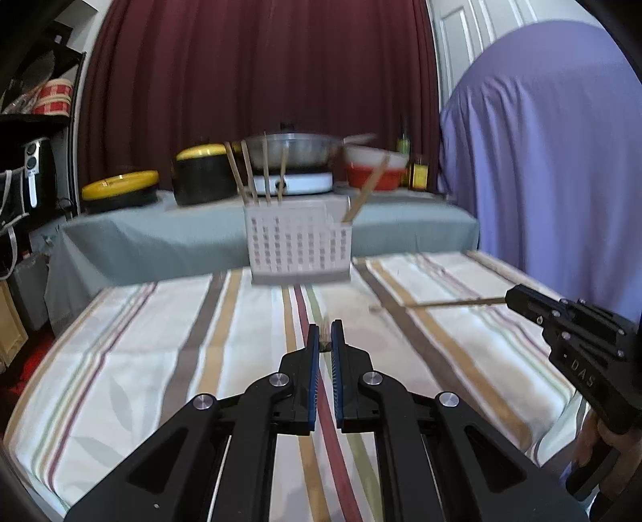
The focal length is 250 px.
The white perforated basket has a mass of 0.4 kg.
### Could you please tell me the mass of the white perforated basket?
0.4 kg

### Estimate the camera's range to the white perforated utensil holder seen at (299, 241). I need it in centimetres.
The range from the camera to the white perforated utensil holder seen at (299, 241) is 41.1cm.

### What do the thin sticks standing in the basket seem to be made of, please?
Wood or bamboo

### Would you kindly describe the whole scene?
A black two-fingered gripper reaches toward a table covered with a striped cloth, where a white perforated basket holds several thin wooden sticks. A second gripper on the right holds another stick over the table. Behind it are pots and bowls on a cloth-covered surface, with a dark red curtain and a purple draped cloth in the background.

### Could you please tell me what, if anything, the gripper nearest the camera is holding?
It appears to be holding nothing.

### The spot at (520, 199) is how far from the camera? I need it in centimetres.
From where the picture was taken, the spot at (520, 199) is about 55.6cm away.

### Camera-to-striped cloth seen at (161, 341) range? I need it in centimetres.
Along the camera's viewing axis, the striped cloth seen at (161, 341) is 27.6cm out.

